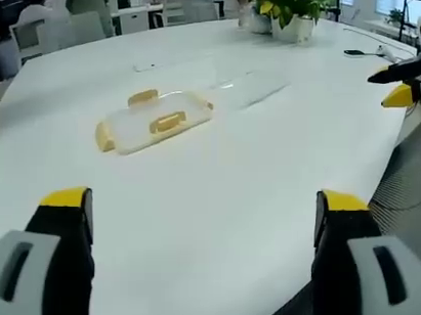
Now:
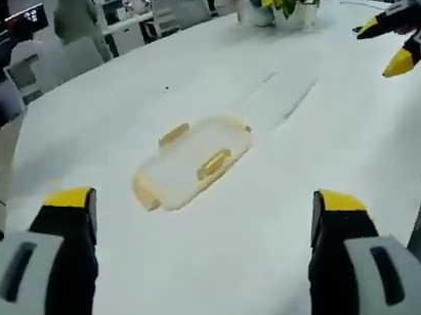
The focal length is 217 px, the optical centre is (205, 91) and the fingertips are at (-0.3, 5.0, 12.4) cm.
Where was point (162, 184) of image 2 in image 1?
[121, 133]
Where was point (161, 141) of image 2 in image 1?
[130, 99]
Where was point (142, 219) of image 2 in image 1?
[96, 157]
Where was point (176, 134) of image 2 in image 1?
[145, 97]
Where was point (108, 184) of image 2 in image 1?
[74, 127]
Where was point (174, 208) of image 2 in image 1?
[126, 152]
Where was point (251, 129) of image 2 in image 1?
[213, 106]
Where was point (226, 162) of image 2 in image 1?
[182, 125]
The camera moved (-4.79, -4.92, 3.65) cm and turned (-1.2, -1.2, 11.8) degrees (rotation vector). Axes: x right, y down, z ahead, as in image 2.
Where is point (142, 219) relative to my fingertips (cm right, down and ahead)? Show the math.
Match in image 1: (96, 157)
Lens distortion: too large to triangulate
Estimated depth ≈ 24.3 cm
Right of the camera ≈ -8.4 cm
Down from the camera ≈ 17.0 cm
From the fingertips = (right, down, depth) - fingertips = (-8.4, 17.0, 24.3) - (-0.3, 5.0, 12.4) = (-8.1, 12.0, 11.9) cm
Is that point where the fingertips would close? no
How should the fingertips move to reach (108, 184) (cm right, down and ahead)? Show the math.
Match in image 1: (74, 127)
Lens distortion: too large to triangulate
Estimated depth ≈ 30.9 cm
Right of the camera ≈ -16.2 cm
Down from the camera ≈ 15.4 cm
From the fingertips = (right, down, depth) - fingertips = (-16.2, 15.4, 30.9) - (-0.3, 5.0, 12.4) = (-15.9, 10.4, 18.5) cm
Is that point where the fingertips would close? no
